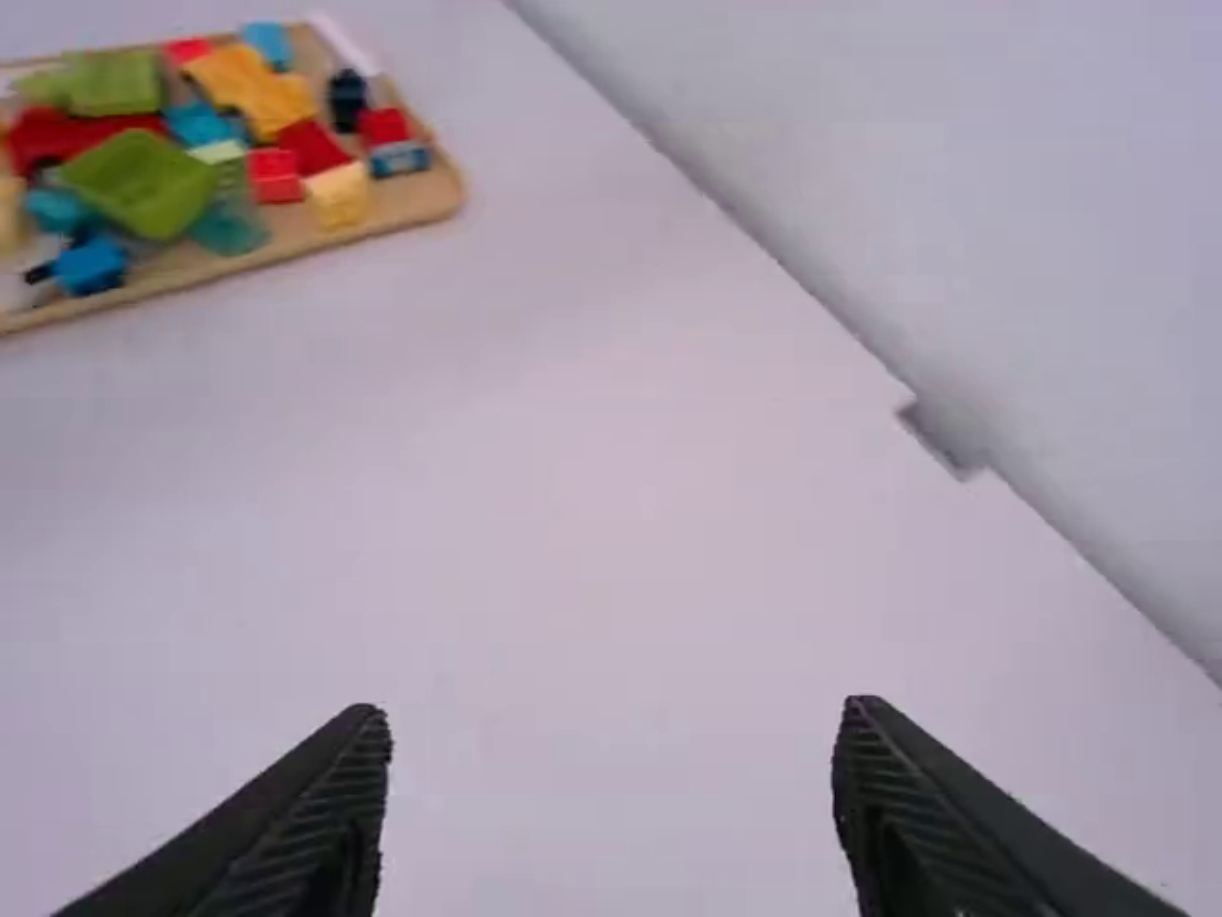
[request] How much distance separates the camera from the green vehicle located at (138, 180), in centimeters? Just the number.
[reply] 48.9
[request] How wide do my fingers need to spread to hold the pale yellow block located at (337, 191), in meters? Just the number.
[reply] 0.040
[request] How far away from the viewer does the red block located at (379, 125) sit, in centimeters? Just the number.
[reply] 56.3
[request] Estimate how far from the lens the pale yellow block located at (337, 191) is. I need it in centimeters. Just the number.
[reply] 51.1
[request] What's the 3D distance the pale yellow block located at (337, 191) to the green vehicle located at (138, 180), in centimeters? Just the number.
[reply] 12.6
